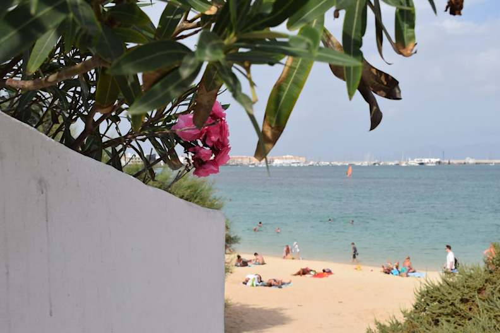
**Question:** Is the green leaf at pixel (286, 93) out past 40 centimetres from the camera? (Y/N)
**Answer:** Y

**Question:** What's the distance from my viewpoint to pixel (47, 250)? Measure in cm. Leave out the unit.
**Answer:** 97.7

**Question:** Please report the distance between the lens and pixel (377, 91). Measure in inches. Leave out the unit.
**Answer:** 38.0

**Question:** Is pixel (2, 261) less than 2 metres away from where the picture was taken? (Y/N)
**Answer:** Y

